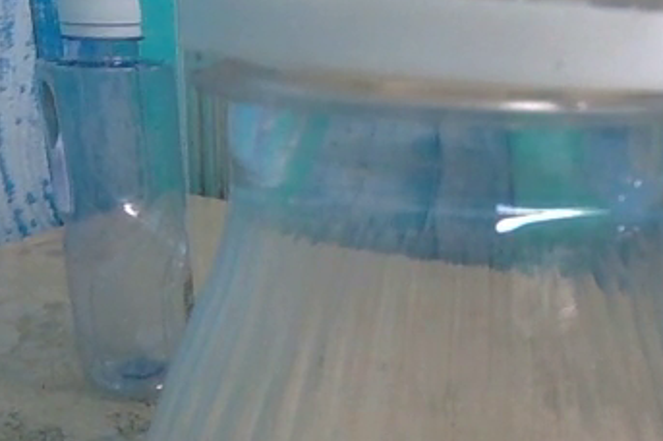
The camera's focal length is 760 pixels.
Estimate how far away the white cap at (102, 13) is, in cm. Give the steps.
Physical size: about 3.1 cm
Opposite edges: (58, 13), (140, 13)
Apparent size = 140 - 58 = 82 px
Distance = focal length * physical size / apparent size = 760 * 3.1 / 82 = 28.7 cm
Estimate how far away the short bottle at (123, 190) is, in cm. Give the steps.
Physical size: about 5.4 cm
Opposite edges: (54, 197), (181, 185)
Apparent size = sqrt((181 - 54)^2 + (197 - 185)^2) = 128 px
Distance = focal length * physical size / apparent size = 760 * 5.4 / 128 = 32.1 cm
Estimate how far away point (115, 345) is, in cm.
35.4
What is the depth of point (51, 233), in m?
0.582
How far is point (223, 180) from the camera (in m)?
0.755
